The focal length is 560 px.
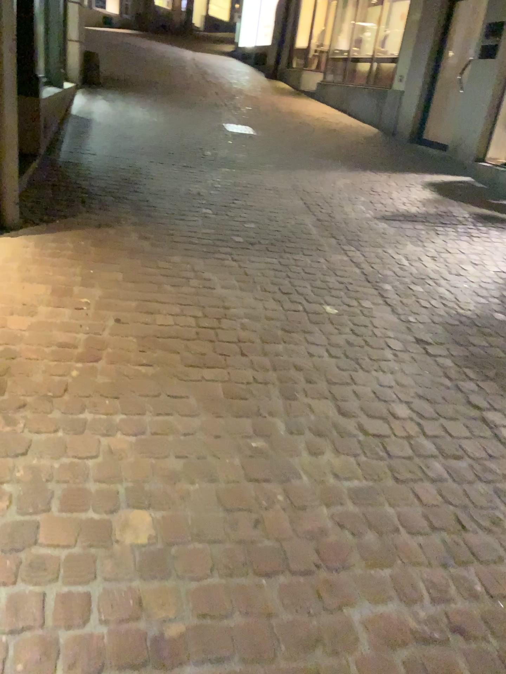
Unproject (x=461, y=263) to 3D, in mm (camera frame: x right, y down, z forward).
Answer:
(1527, -485, 4082)

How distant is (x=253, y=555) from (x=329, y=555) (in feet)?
0.72

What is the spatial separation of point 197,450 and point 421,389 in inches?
43.1

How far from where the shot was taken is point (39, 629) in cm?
125

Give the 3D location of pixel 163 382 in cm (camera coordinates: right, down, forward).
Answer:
(-35, 20, 218)

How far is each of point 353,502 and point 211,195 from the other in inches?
132

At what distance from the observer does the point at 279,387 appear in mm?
2291

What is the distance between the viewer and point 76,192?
4.10 meters

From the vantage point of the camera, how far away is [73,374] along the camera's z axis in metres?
2.12

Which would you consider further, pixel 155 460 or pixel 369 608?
pixel 155 460

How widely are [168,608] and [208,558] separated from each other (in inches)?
7.1

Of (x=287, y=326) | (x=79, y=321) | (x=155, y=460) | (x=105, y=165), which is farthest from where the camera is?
(x=105, y=165)

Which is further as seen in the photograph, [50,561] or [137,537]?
[137,537]

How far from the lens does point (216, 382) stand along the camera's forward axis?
7.37 feet

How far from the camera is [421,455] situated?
2.04 metres

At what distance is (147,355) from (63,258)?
1.06 meters

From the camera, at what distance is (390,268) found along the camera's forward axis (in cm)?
375

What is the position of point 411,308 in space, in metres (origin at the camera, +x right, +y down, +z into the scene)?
(0.91, -0.12, 3.21)

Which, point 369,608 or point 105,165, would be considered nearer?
point 369,608

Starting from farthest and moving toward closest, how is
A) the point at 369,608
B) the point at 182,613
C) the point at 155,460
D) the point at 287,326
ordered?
the point at 287,326
the point at 155,460
the point at 369,608
the point at 182,613

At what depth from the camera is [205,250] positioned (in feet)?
11.5

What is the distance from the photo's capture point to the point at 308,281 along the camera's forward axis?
3.32 metres

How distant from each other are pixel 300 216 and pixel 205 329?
218 centimetres
